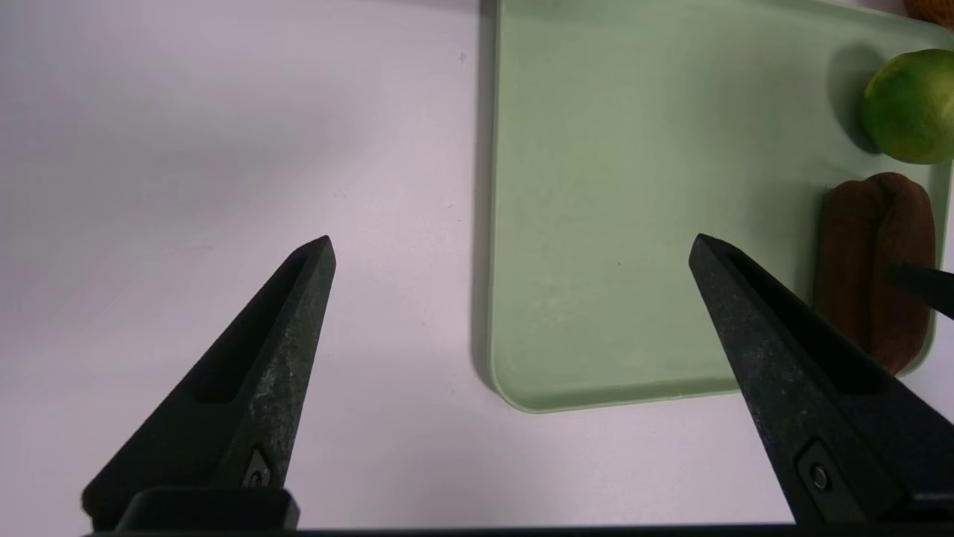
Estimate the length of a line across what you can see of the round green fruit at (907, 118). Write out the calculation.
Actual span ≈ 7.3 cm
Edges: (907, 53), (907, 162)
Apparent span = 162 − 53 = 109 px
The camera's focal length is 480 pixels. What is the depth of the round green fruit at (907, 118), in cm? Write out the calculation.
Distance from the camera = focal length × actual span / apparent span = 480 × 7.3 / 109 = 32.1 cm
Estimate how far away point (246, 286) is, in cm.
24.0
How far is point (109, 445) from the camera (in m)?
0.228
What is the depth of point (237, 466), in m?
0.069
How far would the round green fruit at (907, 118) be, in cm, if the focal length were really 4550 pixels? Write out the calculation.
Distance from the camera = focal length × actual span / apparent span = 4550 × 7.3 / 109 = 304.7 cm
